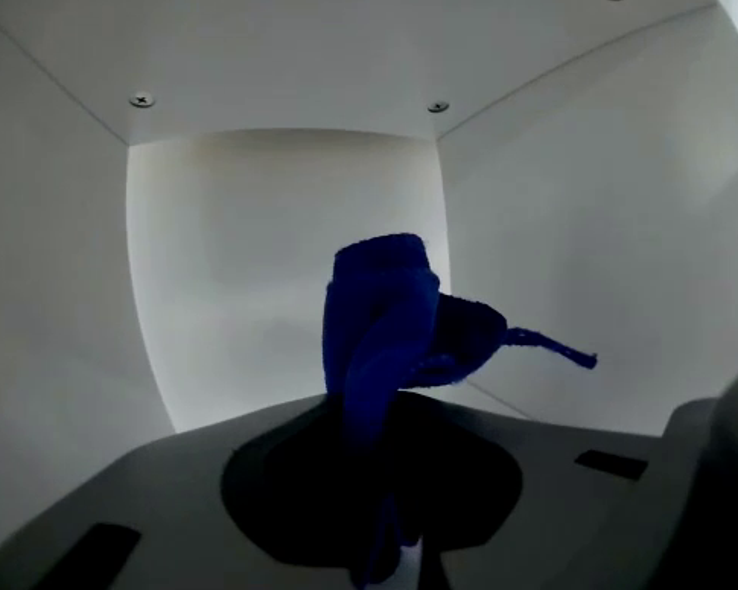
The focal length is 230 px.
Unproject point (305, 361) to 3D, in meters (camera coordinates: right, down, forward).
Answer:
(-0.050, 0.053, 0.176)

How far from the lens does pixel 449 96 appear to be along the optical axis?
11.5 cm

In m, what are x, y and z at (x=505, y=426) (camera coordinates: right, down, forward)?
(0.043, 0.042, 0.061)

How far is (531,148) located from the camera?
4.27 inches

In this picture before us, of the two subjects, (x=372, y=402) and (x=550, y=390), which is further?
(x=550, y=390)

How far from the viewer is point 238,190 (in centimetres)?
14.0

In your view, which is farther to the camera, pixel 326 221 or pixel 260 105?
pixel 326 221

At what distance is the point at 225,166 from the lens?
0.133m

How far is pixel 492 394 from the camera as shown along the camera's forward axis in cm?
18.2

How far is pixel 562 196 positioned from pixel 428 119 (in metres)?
0.111

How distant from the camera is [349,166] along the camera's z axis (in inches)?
6.65

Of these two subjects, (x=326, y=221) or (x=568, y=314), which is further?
(x=326, y=221)

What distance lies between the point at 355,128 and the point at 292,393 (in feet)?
0.702

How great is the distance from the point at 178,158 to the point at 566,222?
25.4cm

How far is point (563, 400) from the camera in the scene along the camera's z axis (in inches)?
4.67

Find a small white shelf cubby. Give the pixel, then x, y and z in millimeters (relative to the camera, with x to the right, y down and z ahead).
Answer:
[248, 271], at (-85, -16, 151)

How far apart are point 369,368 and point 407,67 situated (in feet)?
0.492

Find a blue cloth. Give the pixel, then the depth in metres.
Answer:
(384,317), 0.093 metres

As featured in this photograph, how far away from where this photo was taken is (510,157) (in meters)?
0.124
